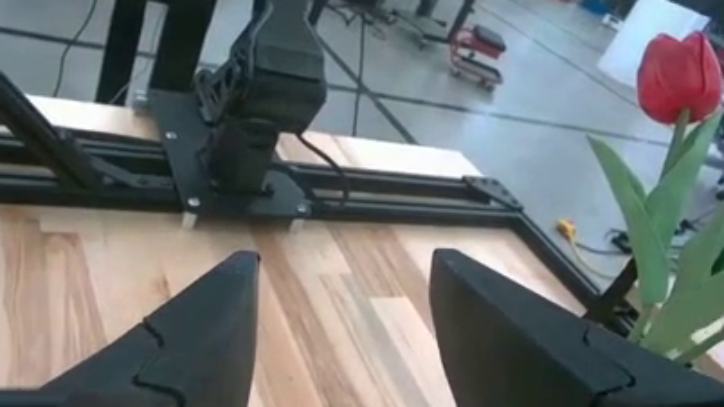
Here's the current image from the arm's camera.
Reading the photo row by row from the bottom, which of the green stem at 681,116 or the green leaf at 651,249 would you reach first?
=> The green leaf.
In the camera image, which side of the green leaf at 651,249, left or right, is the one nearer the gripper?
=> Left.
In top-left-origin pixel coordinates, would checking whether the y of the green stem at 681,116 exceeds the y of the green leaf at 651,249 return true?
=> No.
